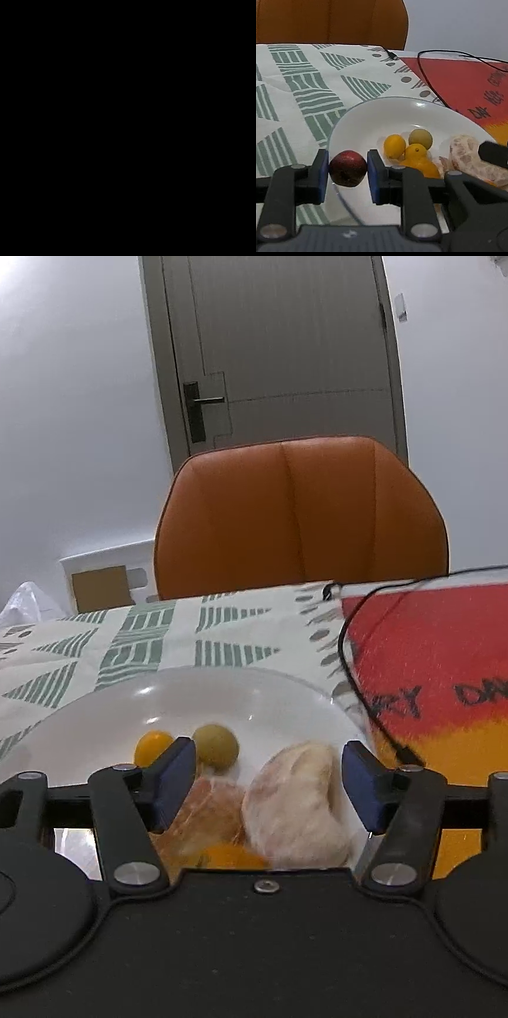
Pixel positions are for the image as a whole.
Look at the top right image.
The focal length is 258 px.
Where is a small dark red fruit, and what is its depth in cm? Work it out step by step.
Pixel: (348, 168)
Endpoints: (348, 150), (348, 187)
Span in the image = 187 - 150 = 37 px
Actual span ≈ 1.9 cm
Depth = focal length * actual span / span in the image = 258 * 1.9 / 37 = 13.2 cm
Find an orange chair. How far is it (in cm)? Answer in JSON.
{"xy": [329, 1], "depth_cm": 70.9}
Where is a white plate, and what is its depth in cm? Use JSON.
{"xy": [362, 116], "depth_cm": 26.8}
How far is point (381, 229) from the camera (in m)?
0.060
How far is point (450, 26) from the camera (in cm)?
97.1
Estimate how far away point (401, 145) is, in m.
0.255
